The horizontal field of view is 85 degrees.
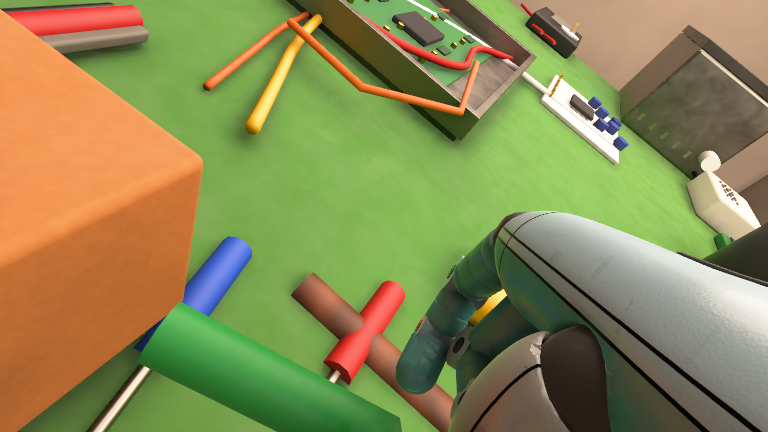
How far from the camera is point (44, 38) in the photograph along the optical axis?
0.370m

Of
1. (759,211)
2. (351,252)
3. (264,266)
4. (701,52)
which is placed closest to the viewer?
(264,266)

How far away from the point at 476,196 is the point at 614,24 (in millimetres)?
2487

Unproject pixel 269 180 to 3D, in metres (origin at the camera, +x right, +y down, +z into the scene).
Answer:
(-0.118, -0.036, 0.431)

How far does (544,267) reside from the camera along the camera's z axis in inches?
4.05

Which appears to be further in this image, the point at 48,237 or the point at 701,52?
the point at 701,52

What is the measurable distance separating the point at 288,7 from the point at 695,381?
772 millimetres

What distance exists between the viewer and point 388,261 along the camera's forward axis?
0.446 m

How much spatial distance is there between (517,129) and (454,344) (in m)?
0.794

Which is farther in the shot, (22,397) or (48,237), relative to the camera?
(22,397)

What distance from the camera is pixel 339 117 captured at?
0.572m

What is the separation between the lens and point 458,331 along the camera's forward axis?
0.191m

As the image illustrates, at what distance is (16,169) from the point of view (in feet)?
0.511

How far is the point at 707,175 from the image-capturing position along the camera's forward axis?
50.67 inches

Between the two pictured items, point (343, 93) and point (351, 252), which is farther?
point (343, 93)

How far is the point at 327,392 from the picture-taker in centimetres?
17.8

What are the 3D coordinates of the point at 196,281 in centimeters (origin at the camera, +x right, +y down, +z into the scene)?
(-14.0, 4.9, 31.2)

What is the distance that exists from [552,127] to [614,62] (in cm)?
197.3

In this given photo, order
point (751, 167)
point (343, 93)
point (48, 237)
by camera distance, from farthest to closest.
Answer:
point (751, 167) → point (343, 93) → point (48, 237)

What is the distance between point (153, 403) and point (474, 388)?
0.248 meters

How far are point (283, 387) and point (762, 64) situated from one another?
3.113 m

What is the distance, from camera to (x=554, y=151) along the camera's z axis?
93.0 cm

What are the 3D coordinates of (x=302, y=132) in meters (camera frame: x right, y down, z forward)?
(-0.099, -0.101, 0.510)
